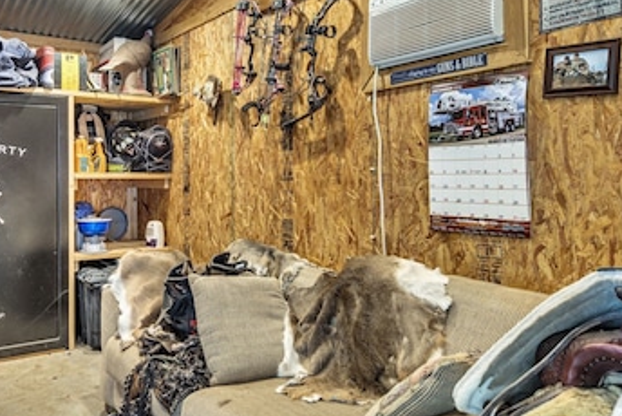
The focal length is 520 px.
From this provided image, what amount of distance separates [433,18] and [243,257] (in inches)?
61.5

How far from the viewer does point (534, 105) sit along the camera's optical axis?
2.08m

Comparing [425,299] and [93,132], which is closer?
[425,299]

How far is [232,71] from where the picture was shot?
353cm

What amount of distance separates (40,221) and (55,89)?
101 centimetres

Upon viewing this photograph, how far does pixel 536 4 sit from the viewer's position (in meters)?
2.05

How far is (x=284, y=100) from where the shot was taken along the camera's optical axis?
3.10 meters

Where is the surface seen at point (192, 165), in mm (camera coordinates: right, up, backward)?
(-953, 341, -4043)

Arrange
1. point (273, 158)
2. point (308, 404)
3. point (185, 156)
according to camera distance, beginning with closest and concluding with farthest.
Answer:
1. point (308, 404)
2. point (273, 158)
3. point (185, 156)

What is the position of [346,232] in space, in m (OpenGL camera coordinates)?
(0.16, -0.12, -2.79)

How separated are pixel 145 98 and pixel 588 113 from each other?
10.6 feet

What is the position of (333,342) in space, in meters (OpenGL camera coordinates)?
(0.08, -0.56, -2.28)

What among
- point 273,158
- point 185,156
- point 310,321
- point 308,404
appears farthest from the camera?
point 185,156

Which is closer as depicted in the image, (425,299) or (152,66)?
(425,299)

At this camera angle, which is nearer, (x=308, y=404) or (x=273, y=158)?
(x=308, y=404)

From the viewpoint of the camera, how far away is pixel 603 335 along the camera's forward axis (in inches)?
36.3

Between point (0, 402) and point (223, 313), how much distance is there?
1719mm

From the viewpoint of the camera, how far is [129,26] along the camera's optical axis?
14.2ft

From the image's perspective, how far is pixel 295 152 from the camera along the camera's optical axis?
306 centimetres

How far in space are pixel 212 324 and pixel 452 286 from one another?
3.20ft

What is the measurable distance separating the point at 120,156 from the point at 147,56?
35.7 inches

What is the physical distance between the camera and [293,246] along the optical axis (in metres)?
3.11

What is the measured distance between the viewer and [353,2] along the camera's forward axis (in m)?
2.70
